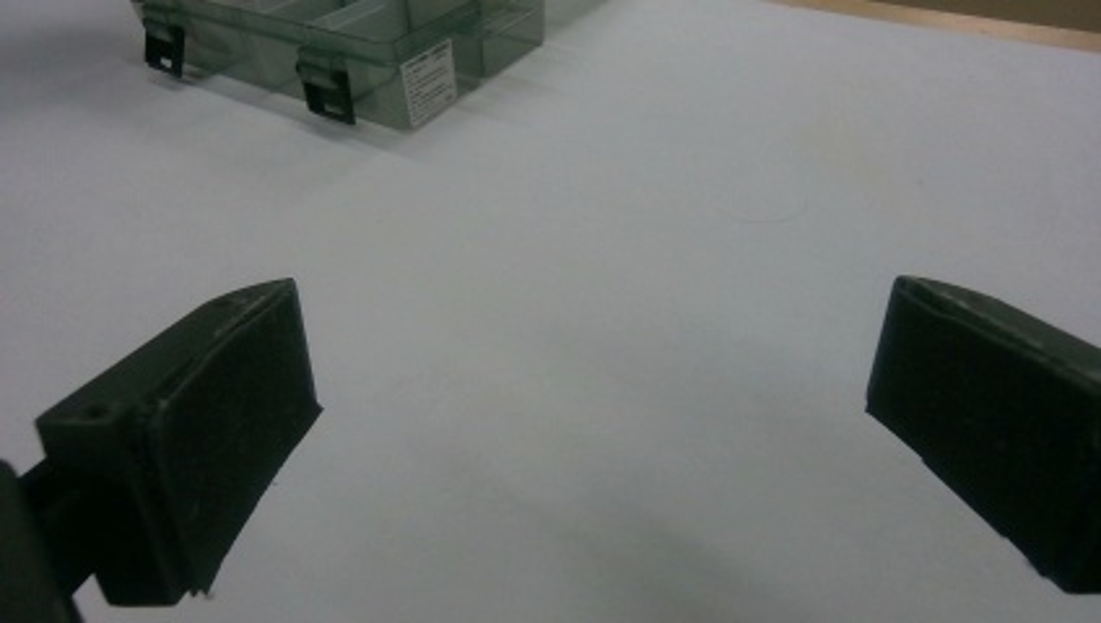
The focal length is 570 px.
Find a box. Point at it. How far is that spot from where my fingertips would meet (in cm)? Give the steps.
Where the fingertips would meet: pixel (594, 344), depth ≈ 11.2 cm
Box: pixel (336, 40), depth ≈ 23.9 cm
Ahead = object depth - fingertip depth = 23.9 - 11.2 = 12.7 cm
Right of the fingertips ≈ -9.9 cm
Down from the fingertips ≈ -12.2 cm
Total distance = sqrt(ahead^2 + right^2 + down^2) = sqrt(12.7^2 + (-9.9)^2 + (-12.2)^2) = 20.2 cm
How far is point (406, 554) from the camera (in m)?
0.133
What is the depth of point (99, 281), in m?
0.199
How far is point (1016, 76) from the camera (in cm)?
28.9
